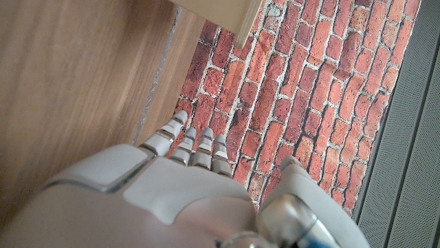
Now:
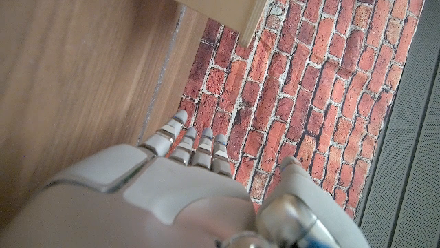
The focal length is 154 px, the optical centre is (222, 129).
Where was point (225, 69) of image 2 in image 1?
[222, 70]
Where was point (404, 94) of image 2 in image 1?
[400, 96]
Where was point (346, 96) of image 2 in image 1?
[343, 98]
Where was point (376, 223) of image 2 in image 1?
[373, 223]
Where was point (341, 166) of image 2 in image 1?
[338, 167]
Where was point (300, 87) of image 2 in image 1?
[297, 88]
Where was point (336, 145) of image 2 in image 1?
[333, 146]
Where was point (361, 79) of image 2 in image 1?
[357, 81]
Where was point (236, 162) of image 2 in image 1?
[233, 163]
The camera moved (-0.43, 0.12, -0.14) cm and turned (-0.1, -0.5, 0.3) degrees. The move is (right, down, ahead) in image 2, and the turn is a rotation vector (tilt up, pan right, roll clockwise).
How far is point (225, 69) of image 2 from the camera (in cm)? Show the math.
Same point in image 1: (222, 70)
Lens distortion: small, but non-square pixels can throw off triangulation
Depth: about 54.7 cm
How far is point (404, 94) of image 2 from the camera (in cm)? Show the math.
Same point in image 1: (400, 96)
Lens distortion: small
Without the rotation = (400, 96) rotated by (0.1, 0.5, -0.3) degrees = (403, 94)
Disparity in x = 403 - 404 = -1 px, too small to triangulate
Depth: about 112.4 cm
